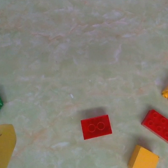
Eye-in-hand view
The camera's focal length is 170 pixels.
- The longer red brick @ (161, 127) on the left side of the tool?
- no
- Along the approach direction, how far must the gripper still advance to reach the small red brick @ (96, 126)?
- approx. 12.8 centimetres
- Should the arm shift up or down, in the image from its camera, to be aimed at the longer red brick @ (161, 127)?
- down
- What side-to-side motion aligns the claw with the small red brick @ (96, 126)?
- left by 0.1 centimetres
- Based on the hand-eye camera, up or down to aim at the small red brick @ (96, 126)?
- down
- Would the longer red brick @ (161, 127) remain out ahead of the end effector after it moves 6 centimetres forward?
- yes
